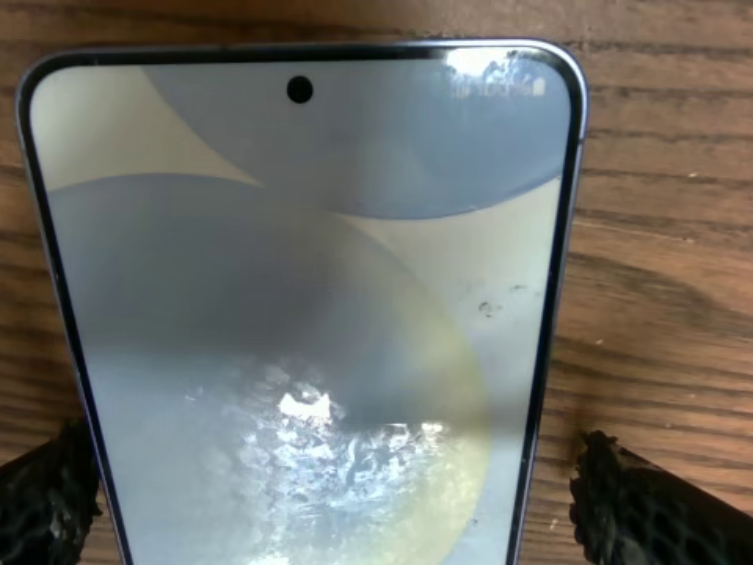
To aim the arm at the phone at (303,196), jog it 5 millimetres left and 50 millimetres up.
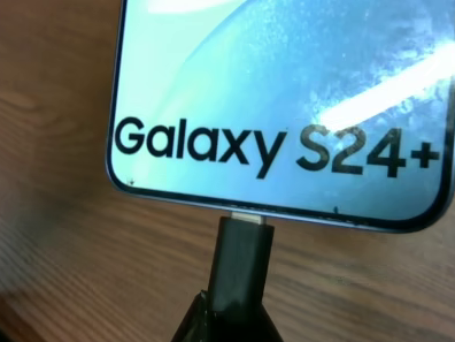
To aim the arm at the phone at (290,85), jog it 11 millimetres right and 57 millimetres up.
